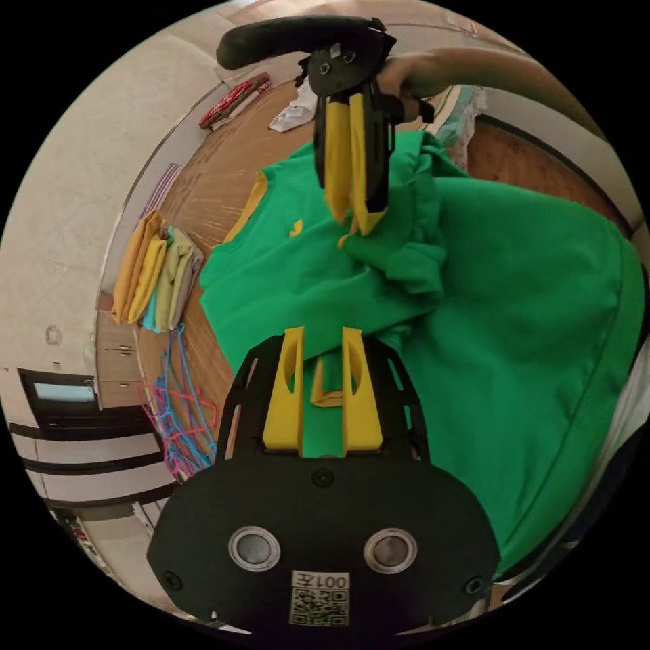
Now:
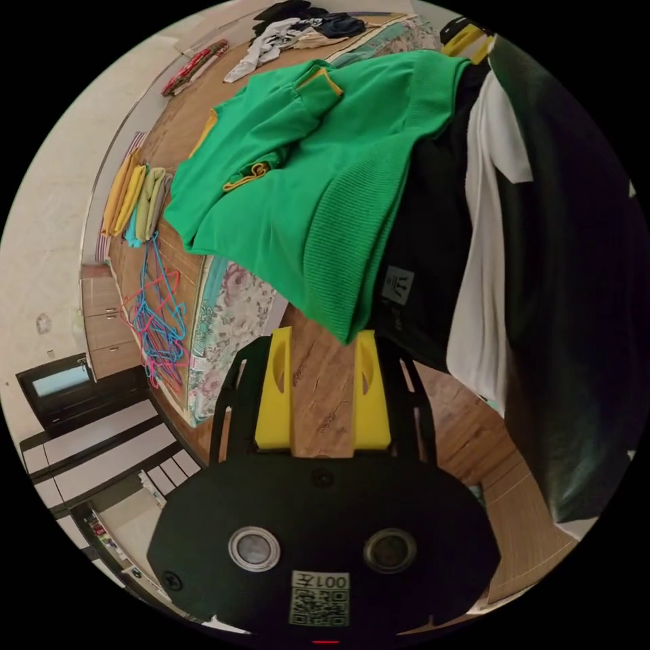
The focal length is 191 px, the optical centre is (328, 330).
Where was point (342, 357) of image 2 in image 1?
hidden
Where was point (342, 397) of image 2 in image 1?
hidden
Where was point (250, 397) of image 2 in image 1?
on the gripper
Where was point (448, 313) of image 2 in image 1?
out of view
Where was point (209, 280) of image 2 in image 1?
hidden
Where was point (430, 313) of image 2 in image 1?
out of view
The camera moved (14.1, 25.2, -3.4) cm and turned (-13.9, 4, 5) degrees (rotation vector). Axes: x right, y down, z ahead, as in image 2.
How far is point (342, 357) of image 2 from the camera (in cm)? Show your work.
Same point in image 1: hidden, so can't triangulate
Estimated depth ≈ 88.7 cm
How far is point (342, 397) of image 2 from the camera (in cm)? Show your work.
Same point in image 1: hidden, so can't triangulate
Estimated depth ≈ 93.3 cm
